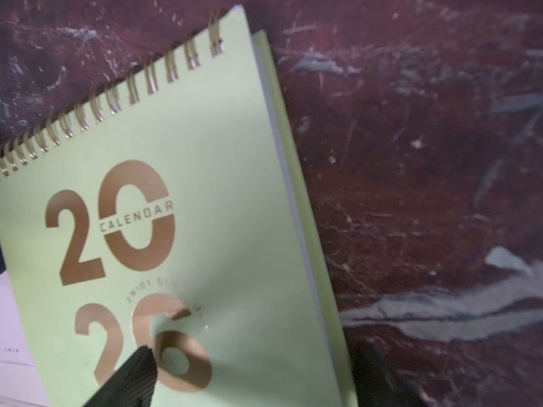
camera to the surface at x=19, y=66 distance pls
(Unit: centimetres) The camera is 11.8 centimetres from the surface at x=19, y=66.
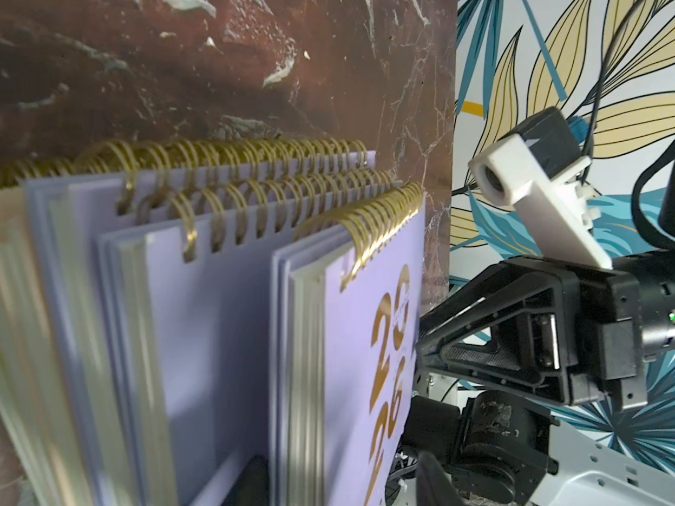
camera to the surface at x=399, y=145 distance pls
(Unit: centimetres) The camera is 36.8 centimetres from the surface at x=399, y=145.
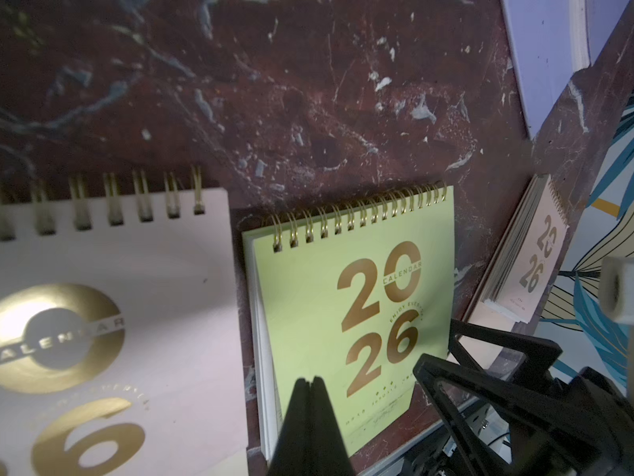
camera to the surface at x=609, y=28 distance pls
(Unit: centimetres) The camera is 25.1 centimetres from the surface at x=609, y=28.
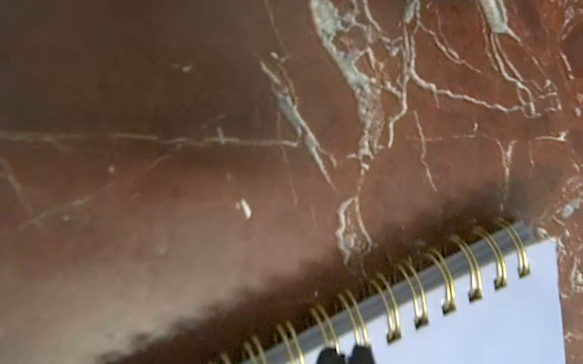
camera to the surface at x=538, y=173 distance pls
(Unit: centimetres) The camera is 15.3 centimetres from the surface at x=538, y=173.
